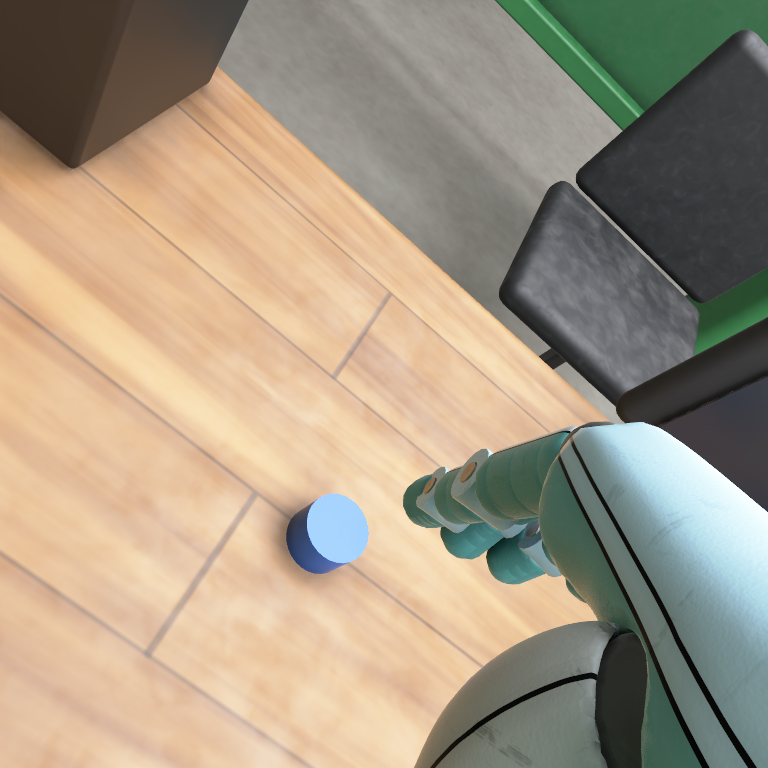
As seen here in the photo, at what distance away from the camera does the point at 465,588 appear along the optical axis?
52.3 centimetres

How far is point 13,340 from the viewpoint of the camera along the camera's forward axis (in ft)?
1.370

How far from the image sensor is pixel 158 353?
467 millimetres

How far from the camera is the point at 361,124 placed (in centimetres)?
217.1

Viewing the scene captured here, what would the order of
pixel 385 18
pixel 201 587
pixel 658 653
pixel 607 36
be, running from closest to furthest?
pixel 658 653, pixel 201 587, pixel 607 36, pixel 385 18

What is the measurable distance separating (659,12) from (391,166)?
2.902 ft

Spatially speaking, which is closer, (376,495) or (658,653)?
(658,653)

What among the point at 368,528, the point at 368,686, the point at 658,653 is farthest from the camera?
the point at 368,528

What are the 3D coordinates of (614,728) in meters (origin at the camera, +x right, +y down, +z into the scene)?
(0.029, 0.043, 0.086)

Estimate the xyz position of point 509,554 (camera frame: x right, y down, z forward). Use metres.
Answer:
(0.039, 0.053, 0.217)

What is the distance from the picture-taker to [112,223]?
0.492 m

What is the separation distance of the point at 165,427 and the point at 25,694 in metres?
0.167

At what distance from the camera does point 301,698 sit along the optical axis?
0.419m

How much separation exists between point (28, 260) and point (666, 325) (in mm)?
1419

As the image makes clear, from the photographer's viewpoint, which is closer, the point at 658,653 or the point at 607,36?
the point at 658,653

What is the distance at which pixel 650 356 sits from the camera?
146.7 centimetres

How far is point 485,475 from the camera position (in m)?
0.171

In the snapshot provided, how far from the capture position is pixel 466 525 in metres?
0.201

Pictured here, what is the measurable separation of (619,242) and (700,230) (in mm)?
173

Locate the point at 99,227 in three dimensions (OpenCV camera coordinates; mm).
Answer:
(-199, -110, 485)

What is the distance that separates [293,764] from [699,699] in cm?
38.4

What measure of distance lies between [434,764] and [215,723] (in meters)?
0.330

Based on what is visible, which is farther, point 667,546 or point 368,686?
point 368,686
